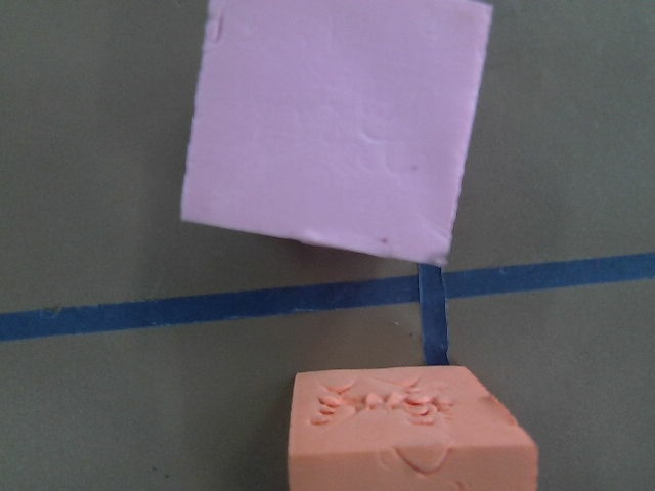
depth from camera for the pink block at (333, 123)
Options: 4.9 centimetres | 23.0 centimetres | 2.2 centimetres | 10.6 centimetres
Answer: 10.6 centimetres
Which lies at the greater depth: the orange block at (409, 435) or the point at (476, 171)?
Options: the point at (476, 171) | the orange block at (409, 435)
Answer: the point at (476, 171)
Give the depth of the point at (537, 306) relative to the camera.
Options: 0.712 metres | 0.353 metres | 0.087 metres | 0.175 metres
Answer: 0.175 metres
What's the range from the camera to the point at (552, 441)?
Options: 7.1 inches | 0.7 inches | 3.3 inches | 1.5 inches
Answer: 7.1 inches
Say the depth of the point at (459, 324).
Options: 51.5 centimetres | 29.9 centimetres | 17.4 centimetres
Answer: 17.4 centimetres
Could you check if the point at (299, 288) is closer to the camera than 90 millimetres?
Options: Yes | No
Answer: No
